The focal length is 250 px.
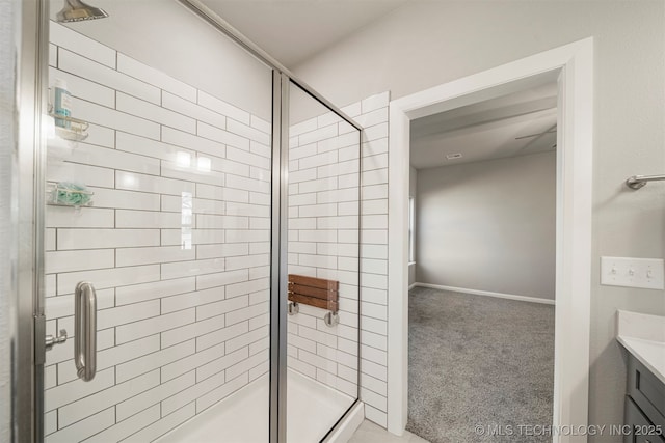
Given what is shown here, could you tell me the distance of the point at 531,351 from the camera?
2.65m

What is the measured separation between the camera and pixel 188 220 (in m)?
1.42

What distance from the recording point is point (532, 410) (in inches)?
68.9

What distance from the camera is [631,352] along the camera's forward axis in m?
0.93

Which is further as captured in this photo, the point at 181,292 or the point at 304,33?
the point at 304,33

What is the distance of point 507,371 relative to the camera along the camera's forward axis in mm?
2244

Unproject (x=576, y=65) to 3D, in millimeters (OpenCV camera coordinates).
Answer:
(1091, -698, 1105)

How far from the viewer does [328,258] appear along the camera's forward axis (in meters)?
1.82

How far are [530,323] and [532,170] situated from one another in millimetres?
2706

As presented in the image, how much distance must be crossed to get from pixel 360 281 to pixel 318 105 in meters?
1.25

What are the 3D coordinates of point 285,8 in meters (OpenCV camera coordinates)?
(-0.32, -1.43, 1.65)

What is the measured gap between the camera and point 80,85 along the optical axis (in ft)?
3.35

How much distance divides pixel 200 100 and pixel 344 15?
114cm

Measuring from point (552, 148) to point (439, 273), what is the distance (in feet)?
10.0

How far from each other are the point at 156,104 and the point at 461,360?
3.19 meters

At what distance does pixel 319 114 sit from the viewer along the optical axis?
172 cm

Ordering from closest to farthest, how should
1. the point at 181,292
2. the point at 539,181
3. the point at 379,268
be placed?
the point at 181,292 < the point at 379,268 < the point at 539,181

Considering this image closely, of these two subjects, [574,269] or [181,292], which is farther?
[181,292]

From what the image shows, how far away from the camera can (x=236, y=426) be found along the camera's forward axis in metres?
1.50

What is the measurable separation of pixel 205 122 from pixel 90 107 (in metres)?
0.55

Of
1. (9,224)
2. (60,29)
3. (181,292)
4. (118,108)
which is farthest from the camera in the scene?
(181,292)

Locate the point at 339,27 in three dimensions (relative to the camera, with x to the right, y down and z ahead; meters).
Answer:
(0.05, -1.42, 1.81)

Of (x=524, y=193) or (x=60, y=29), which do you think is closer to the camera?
(x=60, y=29)
